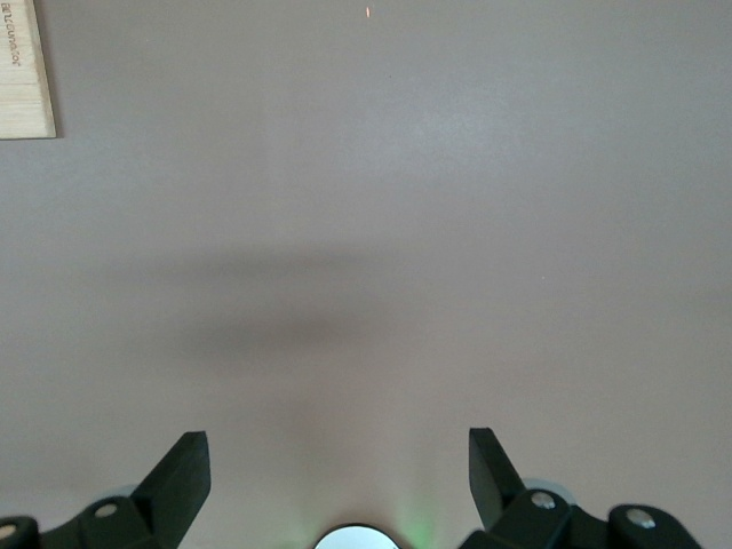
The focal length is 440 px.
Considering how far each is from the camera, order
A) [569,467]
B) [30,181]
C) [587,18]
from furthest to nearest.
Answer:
[569,467] → [30,181] → [587,18]

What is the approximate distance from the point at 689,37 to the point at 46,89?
31.93 inches

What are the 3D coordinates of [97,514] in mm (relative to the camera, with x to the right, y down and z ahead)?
(-63, 55, 102)

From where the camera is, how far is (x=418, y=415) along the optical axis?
0.658 meters

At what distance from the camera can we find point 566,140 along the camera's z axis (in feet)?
1.865

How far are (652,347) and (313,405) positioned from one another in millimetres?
496

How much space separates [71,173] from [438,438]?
0.639 m

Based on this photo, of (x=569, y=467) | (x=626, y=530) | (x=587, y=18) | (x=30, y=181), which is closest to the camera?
(x=626, y=530)

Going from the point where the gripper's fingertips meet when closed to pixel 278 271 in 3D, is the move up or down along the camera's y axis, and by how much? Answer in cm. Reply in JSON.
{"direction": "up", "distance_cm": 6.6}

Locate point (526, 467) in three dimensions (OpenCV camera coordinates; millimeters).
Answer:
(241, 292, 672)

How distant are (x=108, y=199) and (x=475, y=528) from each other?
73.6 cm

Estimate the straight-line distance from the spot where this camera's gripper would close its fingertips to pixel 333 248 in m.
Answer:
0.454

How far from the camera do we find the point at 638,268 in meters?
0.602

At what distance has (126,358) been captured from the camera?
0.647 meters

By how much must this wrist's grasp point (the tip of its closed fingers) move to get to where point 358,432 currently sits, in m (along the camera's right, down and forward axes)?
(-0.005, 0.176, 0.502)

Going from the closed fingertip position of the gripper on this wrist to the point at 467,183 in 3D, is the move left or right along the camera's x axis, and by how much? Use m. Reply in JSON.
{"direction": "right", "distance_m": 0.140}

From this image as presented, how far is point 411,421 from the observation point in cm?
66.0

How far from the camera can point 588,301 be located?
2.014 ft

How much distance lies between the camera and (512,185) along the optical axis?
0.583m

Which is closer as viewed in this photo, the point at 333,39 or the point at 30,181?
the point at 333,39

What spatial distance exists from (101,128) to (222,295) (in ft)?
0.885

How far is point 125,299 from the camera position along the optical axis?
62.8 cm

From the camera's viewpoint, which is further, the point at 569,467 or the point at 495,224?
the point at 569,467

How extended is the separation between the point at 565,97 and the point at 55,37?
0.650 m

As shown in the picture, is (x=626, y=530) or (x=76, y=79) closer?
(x=626, y=530)

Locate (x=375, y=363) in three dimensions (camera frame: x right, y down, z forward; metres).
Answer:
(0.010, 0.126, 0.641)

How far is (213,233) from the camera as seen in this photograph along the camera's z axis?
60.5 cm
